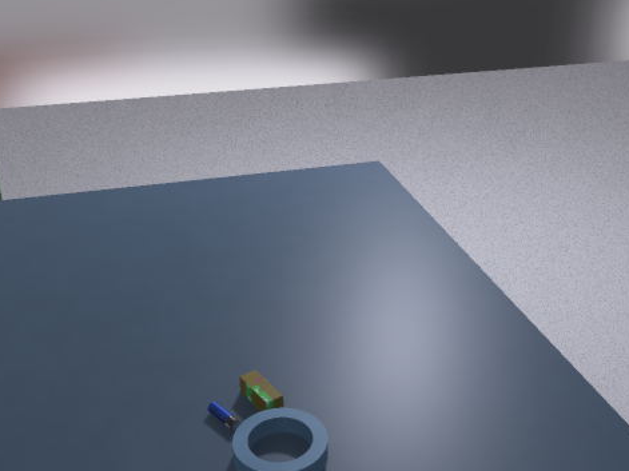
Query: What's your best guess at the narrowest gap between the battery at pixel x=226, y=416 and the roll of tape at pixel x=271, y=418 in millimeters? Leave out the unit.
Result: 15
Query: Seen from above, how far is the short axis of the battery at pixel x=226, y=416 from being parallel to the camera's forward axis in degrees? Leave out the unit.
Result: 47
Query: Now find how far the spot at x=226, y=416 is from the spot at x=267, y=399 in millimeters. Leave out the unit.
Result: 54
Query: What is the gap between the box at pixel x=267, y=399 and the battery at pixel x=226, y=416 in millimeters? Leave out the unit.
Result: 34
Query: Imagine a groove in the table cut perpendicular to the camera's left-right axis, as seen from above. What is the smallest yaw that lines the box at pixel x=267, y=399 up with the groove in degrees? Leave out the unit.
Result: 35
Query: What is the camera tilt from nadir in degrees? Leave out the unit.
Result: 64
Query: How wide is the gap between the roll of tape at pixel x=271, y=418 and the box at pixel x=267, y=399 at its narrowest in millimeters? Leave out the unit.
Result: 12
